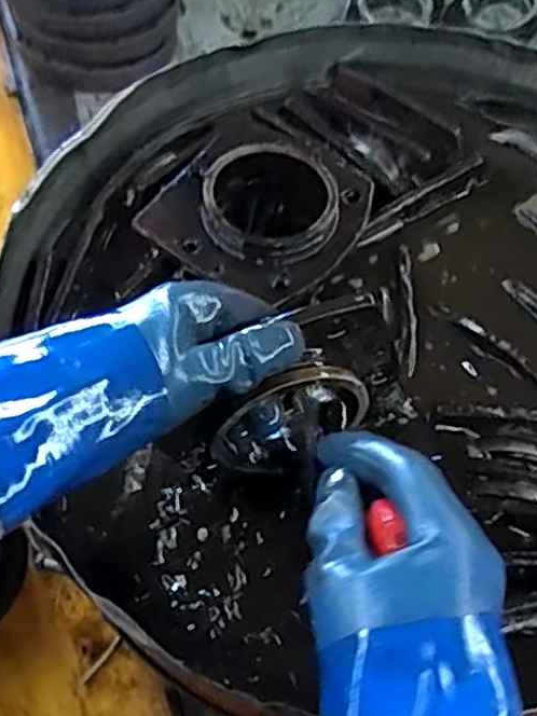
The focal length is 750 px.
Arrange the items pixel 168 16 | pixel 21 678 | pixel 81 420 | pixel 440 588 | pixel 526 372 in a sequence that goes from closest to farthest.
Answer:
pixel 440 588 < pixel 81 420 < pixel 526 372 < pixel 21 678 < pixel 168 16

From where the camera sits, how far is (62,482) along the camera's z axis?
36.2cm

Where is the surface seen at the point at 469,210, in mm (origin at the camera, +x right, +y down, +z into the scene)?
(176, -127, 664)

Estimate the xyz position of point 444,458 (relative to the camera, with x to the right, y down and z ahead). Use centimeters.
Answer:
(12.8, 7.3, 53.8)

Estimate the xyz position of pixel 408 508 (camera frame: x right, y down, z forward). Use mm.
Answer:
(62, 67, 330)

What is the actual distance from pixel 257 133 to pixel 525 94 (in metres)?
0.245

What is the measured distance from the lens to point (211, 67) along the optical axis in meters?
0.691

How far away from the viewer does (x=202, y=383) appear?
392 millimetres

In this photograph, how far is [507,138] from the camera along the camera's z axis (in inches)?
27.83

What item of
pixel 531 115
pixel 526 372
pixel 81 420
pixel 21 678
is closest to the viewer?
pixel 81 420

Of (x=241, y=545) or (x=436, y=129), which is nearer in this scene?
(x=241, y=545)

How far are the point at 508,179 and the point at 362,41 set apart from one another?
18.6cm

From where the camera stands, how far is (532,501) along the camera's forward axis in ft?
1.644

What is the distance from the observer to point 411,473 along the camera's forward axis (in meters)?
0.343

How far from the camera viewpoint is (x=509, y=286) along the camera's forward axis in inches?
24.23

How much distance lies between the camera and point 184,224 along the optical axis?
636 millimetres

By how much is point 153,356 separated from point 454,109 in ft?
1.561

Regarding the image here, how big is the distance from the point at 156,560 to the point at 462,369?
0.879ft

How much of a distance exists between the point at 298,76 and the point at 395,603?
56.0 cm

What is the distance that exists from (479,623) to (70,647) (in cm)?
64.4

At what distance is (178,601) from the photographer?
0.484m

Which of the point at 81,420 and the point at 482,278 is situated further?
the point at 482,278

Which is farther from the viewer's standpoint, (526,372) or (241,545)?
(526,372)
